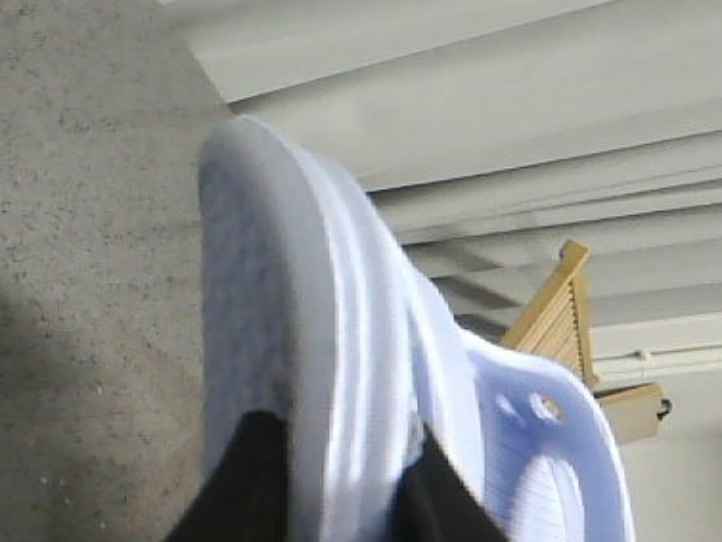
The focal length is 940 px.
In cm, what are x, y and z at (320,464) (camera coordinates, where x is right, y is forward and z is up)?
(-0.4, 9.6, -1.9)

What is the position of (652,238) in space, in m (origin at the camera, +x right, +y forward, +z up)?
(0.325, 1.065, 0.037)

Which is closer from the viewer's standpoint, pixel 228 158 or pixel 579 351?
pixel 228 158

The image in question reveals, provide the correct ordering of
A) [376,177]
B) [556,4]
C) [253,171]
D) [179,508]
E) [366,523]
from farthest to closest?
[376,177] > [556,4] > [179,508] > [253,171] > [366,523]

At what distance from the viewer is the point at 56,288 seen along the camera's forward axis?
0.473 meters

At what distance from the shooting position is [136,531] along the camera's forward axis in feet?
1.731

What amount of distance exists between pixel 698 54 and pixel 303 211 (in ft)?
2.357

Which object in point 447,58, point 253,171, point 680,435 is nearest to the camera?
point 253,171

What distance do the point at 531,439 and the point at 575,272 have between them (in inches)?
30.26

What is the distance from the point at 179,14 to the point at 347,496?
63.4 centimetres

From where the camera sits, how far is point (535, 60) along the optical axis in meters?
0.767

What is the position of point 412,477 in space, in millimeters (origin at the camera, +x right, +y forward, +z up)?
(5, 99, -21)

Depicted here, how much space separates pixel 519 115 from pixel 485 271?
361 millimetres

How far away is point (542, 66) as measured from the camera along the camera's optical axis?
768 mm

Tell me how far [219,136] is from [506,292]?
108.1cm

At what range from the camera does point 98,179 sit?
53.1 cm

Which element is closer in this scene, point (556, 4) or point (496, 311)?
point (556, 4)

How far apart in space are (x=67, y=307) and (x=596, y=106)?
19.75 inches

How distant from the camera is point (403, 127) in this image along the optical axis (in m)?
0.821

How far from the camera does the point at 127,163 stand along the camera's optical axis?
570 millimetres

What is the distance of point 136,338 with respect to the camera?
1.814ft

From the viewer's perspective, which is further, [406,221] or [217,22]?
[406,221]

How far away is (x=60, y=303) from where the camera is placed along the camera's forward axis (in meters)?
0.473
